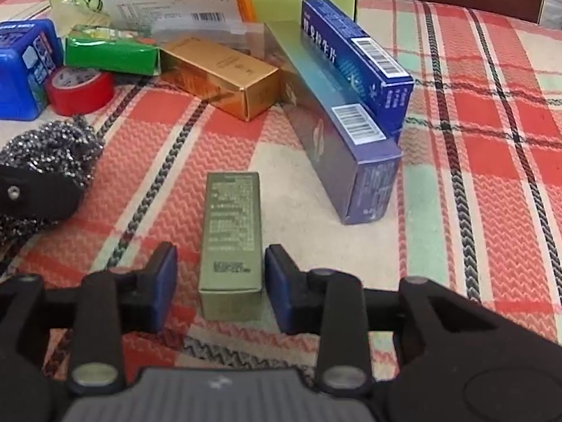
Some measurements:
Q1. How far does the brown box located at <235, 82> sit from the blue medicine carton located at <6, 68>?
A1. about 5.7 inches

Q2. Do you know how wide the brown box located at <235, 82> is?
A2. about 1.5 inches

